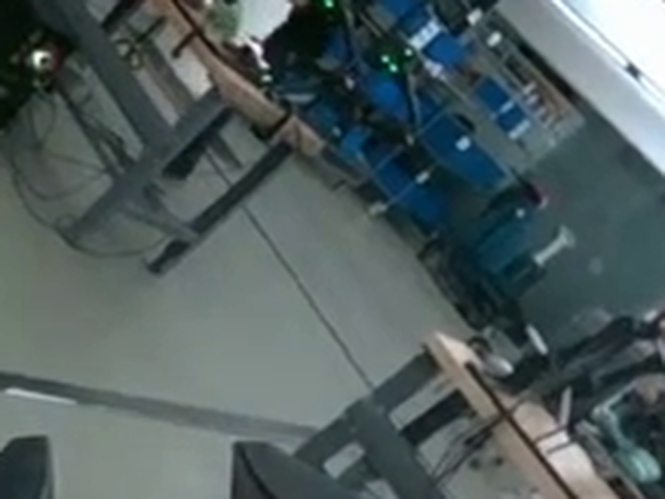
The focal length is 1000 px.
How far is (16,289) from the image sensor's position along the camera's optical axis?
9.846 ft

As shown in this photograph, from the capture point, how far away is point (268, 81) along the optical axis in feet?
12.371

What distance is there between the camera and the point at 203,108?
355.5cm

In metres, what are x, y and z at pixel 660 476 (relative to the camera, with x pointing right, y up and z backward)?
(0.890, -0.644, -3.104)

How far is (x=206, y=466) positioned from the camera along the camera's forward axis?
3218 mm

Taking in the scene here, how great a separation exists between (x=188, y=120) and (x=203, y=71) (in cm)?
18.5

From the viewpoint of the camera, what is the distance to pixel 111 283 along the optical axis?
3.578 meters

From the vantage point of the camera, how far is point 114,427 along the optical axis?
291.0 centimetres

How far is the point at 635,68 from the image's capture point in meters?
5.564

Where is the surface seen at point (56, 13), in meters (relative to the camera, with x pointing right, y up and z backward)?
(-0.990, 0.861, -3.553)

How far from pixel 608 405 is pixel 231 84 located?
1581 millimetres

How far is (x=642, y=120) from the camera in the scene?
5562 mm

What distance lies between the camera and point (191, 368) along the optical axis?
3.604m

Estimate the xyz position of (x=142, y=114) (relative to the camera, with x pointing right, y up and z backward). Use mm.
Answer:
(-665, 476, -3495)
